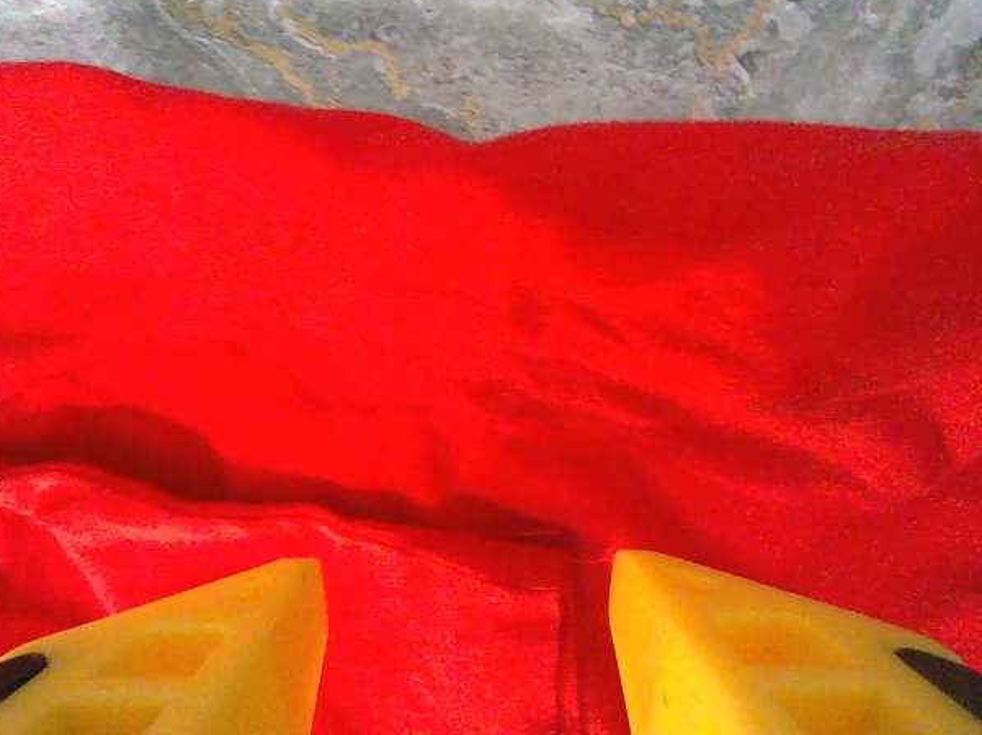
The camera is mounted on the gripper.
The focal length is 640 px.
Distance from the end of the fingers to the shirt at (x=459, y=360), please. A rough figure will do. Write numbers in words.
five centimetres
